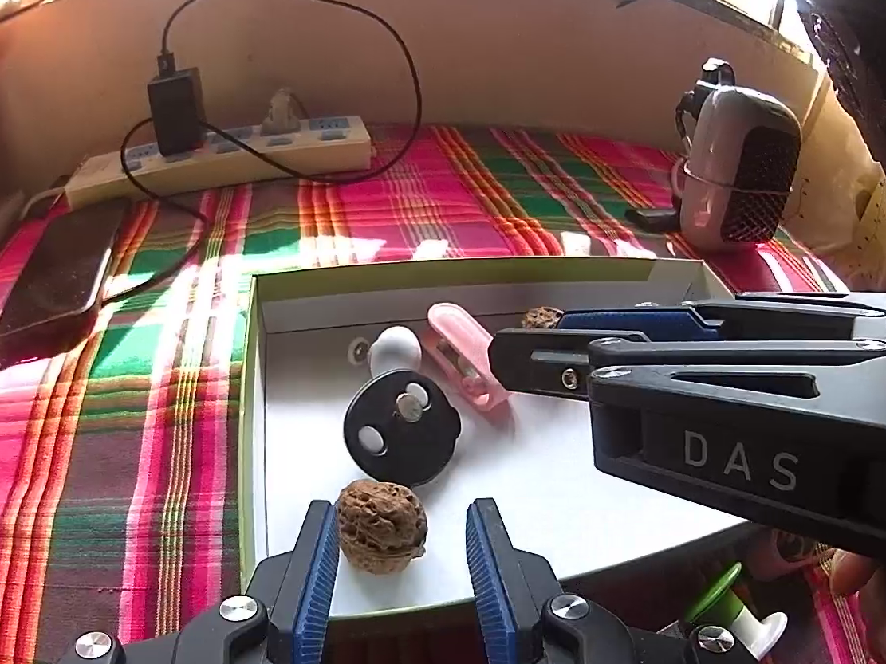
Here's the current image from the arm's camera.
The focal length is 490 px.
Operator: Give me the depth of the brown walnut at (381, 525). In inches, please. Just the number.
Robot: 5.5
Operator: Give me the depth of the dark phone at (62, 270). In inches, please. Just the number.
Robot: 9.7
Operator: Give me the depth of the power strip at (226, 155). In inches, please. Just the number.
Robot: 13.0
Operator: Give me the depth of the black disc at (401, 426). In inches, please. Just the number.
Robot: 6.7
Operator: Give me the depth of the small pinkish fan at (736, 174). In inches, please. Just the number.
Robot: 10.1
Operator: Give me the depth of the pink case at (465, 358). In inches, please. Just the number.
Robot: 7.5
